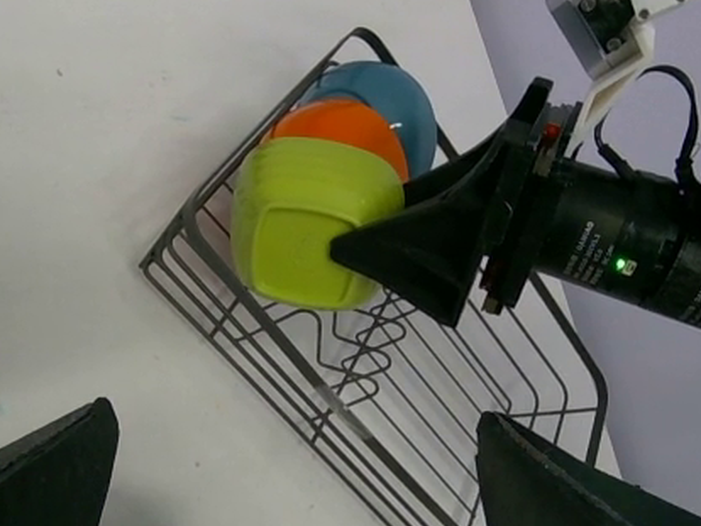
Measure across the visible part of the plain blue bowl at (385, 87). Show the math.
True span ≈ 9.2 cm
Opposite edges: (329, 69), (436, 144)
Apparent span = √((436 − 329)² + (144 − 69)²) = 131 px
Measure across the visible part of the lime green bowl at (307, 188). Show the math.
True span ≈ 9.3 cm
Opposite edges: (290, 303), (333, 142)
Apparent span = √((333 − 290)² + (303 − 142)²) = 167 px
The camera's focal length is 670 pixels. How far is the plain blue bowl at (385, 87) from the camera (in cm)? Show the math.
Distance from the camera = focal length × true span ÷ apparent span = 670 × 9.2 ÷ 131 = 47.1 cm
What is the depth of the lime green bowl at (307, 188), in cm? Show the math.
Distance from the camera = focal length × true span ÷ apparent span = 670 × 9.3 ÷ 167 = 37.3 cm
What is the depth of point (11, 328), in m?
0.374
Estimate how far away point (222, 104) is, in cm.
51.6
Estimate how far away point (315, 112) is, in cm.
42.5
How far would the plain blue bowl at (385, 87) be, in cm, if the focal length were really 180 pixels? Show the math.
Distance from the camera = focal length × true span ÷ apparent span = 180 × 9.2 ÷ 131 = 12.6 cm
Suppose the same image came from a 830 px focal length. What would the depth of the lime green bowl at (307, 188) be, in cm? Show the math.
Distance from the camera = focal length × true span ÷ apparent span = 830 × 9.3 ÷ 167 = 46.2 cm
